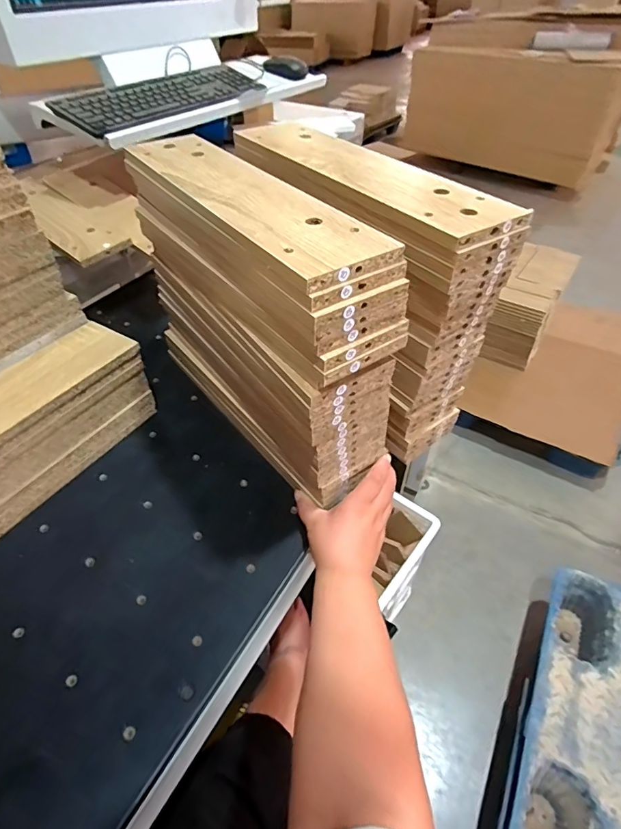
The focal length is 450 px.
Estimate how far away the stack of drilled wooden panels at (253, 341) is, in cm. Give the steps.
Edges: (125, 150), (388, 413)
Actual size: about 42.0 cm
Size in pixels = sqrt((388 - 125)^2 + (413 - 150)^2) = 372 px
Distance = focal length * actual size / size in pixels = 450 * 42.0 / 372 = 50.8 cm
